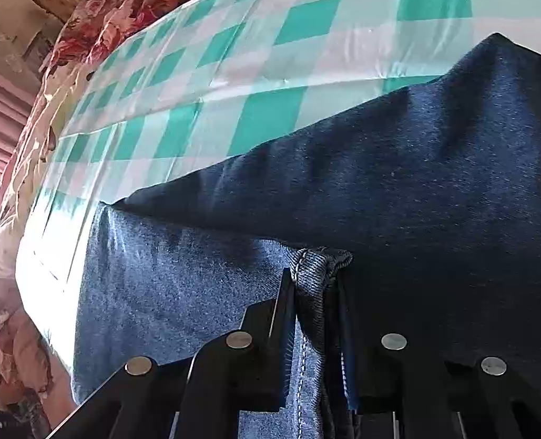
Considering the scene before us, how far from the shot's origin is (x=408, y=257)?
0.423 ft

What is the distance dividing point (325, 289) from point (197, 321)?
103 mm

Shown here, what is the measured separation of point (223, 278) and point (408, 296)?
9.8cm

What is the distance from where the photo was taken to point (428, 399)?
5.6cm

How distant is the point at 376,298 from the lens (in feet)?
0.44

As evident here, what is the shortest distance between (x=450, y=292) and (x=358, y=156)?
0.263 ft

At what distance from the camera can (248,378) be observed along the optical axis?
7.4 centimetres

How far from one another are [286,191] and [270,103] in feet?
0.29

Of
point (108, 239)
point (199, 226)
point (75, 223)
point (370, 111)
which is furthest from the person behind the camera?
point (75, 223)

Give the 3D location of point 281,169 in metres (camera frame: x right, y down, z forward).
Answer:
(0.006, -0.028, 0.184)

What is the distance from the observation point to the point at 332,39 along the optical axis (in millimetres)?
218

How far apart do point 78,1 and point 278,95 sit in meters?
2.29

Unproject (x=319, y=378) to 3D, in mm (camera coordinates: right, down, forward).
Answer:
(17, 59, 110)

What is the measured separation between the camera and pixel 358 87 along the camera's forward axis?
0.19m

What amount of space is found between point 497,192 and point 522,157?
1.9cm

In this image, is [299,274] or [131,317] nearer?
[299,274]

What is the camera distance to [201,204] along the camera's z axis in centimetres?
22.0

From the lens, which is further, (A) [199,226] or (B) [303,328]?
(A) [199,226]

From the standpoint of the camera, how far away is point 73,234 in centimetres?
40.3

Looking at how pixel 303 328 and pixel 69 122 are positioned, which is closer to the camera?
pixel 303 328

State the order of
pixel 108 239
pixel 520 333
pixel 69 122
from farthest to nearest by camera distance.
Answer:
pixel 69 122, pixel 108 239, pixel 520 333

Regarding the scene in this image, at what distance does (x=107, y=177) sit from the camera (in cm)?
38.1

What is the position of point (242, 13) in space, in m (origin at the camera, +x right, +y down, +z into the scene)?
(-0.040, -0.238, 0.323)
